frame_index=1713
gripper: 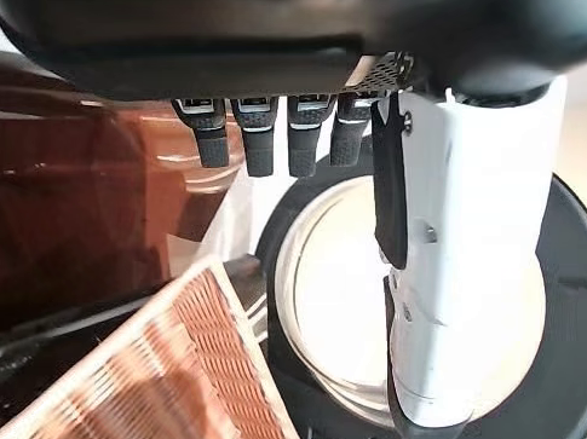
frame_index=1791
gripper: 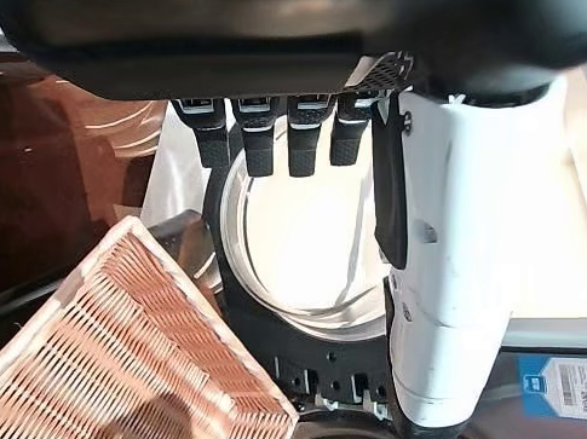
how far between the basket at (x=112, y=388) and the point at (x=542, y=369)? Approximately 394 mm
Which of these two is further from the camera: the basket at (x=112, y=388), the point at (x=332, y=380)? The point at (x=332, y=380)
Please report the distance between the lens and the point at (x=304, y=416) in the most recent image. Approximately 488 mm
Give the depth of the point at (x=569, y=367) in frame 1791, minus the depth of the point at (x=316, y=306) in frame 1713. -158 mm
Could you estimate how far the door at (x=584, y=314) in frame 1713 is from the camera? Approximately 343 mm
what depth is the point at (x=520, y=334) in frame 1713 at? Approximately 365 mm
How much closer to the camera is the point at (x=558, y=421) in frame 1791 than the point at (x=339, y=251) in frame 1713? 146 mm
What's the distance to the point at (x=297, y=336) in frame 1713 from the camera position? Approximately 508 mm
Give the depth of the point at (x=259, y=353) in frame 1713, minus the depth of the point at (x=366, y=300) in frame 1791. -91 mm
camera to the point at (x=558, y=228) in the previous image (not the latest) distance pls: Approximately 360 mm
